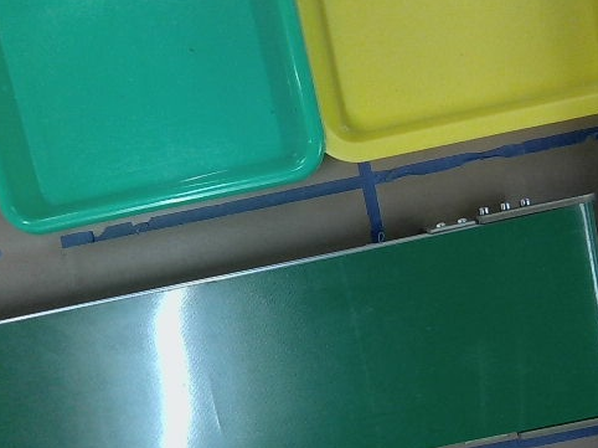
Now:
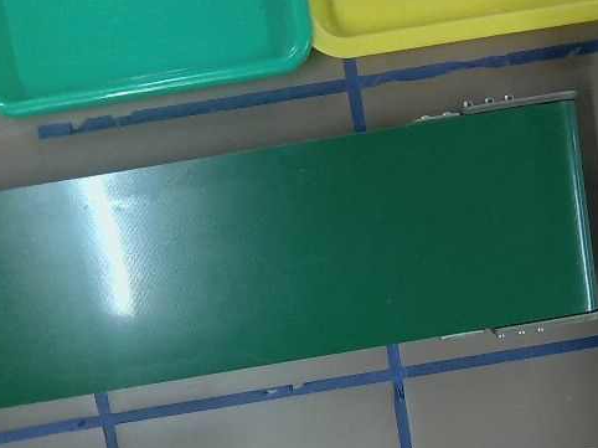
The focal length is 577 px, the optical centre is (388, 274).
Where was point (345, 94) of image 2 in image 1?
[360, 191]
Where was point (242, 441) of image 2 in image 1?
out of view
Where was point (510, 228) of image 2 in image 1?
[531, 333]
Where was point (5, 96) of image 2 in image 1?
[28, 213]
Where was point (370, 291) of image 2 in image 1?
[392, 400]
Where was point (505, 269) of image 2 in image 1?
[528, 374]
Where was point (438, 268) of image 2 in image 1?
[460, 375]
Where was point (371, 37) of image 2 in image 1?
[384, 141]
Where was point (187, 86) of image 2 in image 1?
[204, 197]
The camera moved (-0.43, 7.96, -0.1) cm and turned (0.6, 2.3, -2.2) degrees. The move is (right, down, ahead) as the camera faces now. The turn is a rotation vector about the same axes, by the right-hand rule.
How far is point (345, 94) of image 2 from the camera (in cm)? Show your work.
In image 1: (360, 191)
Lens distortion: small
Without the rotation = (360, 191) rotated by (-0.6, -2.3, 2.2) degrees = (340, 195)
Parallax in y = 195 - 94 = 101 px
Pixels from centre = 195 - 274 = -79 px
Depth = (focal length * move down - pixels from centre * move ahead) / parallax = (577 * 7.96 - (-79) * (-0.1)) / 101 = (4592.92 - 7.9) / 101 = 4585.02 / 101 = 45.4 cm
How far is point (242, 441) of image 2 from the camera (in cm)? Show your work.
In image 1: out of view, so can't triangulate
Depth by eye: about 48.7 cm
